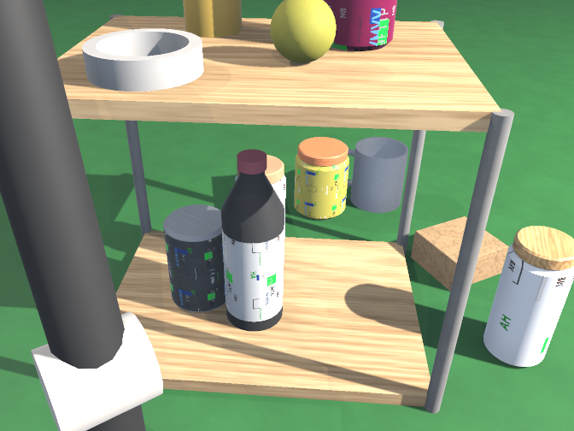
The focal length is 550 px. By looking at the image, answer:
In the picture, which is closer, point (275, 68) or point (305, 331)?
point (275, 68)

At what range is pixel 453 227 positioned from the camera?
767 mm

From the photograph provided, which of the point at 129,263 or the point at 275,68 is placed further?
the point at 129,263

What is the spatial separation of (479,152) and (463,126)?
712mm

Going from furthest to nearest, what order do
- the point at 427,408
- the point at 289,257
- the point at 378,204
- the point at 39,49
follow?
the point at 378,204, the point at 289,257, the point at 427,408, the point at 39,49

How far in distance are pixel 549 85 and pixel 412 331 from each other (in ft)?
3.367

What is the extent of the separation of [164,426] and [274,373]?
12.2 cm

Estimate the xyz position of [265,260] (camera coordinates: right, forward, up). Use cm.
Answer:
(-2.3, 58.0, -4.7)

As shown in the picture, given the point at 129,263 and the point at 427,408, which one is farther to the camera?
the point at 129,263

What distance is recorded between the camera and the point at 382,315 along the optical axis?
658 millimetres

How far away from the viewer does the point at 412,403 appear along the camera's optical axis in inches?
22.27

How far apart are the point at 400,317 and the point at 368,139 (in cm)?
34.0

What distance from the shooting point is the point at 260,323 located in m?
0.625

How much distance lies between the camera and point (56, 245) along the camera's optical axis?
0.308 meters

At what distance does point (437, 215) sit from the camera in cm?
87.9

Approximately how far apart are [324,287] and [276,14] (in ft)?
1.162

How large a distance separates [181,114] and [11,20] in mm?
157

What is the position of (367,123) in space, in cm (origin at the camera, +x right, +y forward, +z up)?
(5.9, 40.7, 6.7)

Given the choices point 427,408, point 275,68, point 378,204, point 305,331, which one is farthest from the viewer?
point 378,204

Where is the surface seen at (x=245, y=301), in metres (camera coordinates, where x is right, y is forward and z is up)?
(-0.046, 0.607, -0.094)

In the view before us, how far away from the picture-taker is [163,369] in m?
0.580

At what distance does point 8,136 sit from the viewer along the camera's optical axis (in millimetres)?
281

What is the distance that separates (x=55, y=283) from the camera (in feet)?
1.035
